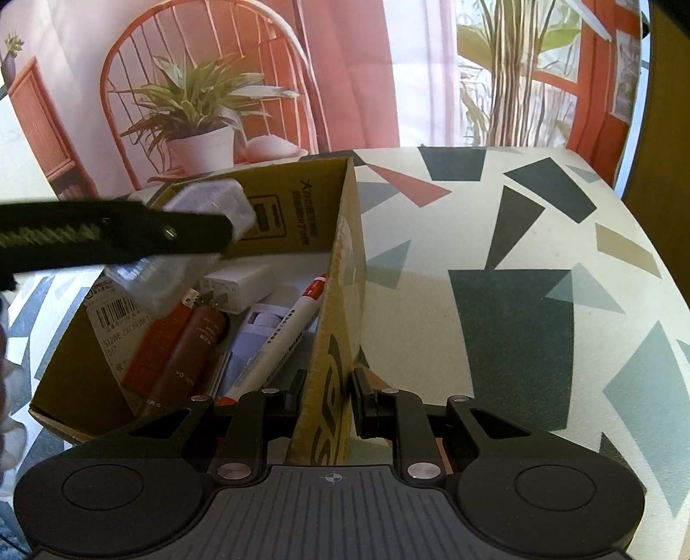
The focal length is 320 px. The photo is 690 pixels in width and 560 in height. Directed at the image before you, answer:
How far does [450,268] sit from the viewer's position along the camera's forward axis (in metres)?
0.274

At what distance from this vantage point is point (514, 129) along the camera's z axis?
1.474ft

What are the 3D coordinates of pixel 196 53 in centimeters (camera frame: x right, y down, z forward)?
(-22.2, -41.3, 37.6)

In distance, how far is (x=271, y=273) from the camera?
269mm

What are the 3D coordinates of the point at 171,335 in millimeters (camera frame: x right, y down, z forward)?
(-110, 21, 203)

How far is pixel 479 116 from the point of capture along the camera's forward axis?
1.504 feet

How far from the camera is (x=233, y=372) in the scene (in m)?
0.192

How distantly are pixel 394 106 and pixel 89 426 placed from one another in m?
0.582

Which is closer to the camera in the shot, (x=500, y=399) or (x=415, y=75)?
(x=500, y=399)

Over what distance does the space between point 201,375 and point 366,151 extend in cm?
42.7

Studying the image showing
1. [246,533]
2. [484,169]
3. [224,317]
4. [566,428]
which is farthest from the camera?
[484,169]

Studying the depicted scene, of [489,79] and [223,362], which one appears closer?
[223,362]

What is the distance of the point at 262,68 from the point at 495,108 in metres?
0.399

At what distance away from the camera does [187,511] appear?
1.68 inches

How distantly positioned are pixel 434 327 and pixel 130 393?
22.6cm

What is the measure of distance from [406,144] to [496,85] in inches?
8.17

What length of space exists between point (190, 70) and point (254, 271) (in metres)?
0.432

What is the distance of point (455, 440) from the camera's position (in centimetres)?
7.8

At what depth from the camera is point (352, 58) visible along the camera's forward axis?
41.5 cm

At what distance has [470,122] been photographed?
1.546 feet

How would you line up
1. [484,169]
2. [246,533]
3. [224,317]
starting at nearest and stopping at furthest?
[246,533], [224,317], [484,169]

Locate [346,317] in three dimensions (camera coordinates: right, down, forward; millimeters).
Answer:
(7, 6, 155)

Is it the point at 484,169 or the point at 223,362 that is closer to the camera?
the point at 223,362
